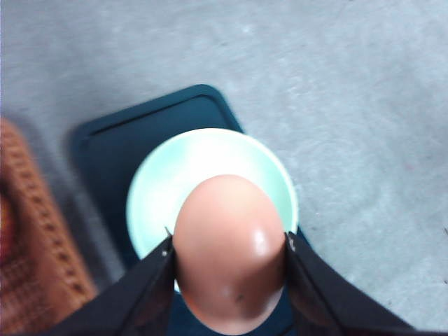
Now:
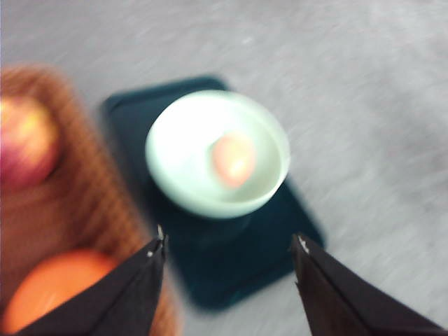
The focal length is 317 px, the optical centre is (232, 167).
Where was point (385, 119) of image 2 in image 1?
[406, 122]
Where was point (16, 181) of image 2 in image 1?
out of view
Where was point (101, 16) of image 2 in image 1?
[66, 8]
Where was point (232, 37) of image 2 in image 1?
[228, 25]
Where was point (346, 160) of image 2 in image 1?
[362, 179]
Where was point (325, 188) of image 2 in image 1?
[339, 217]
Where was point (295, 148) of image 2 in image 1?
[305, 169]
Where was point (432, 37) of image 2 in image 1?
out of view
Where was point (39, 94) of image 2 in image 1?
out of view
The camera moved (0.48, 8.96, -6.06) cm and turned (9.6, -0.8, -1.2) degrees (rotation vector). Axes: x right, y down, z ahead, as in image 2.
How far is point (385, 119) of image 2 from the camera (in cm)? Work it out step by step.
Match in image 1: (406, 122)
Lens distortion: small
With the camera's turn undone = (406, 122) rotated by (-9.6, 0.8, 1.2) degrees = (411, 179)
Parallax in y = 179 - 119 = 60 px
Pixels from centre = 179 - 167 = 12 px
Depth = (focal length × move down - pixels from centre × move ahead) / parallax = (317 × 8.96 - 12 × (-6.06)) / 60 = (2840.32 - (-72.72)) / 60 = 2913.04 / 60 = 48.6 cm
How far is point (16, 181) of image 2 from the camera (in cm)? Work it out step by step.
Match in image 1: out of view, so can't triangulate
Depth by eye ≈ 26.5 cm
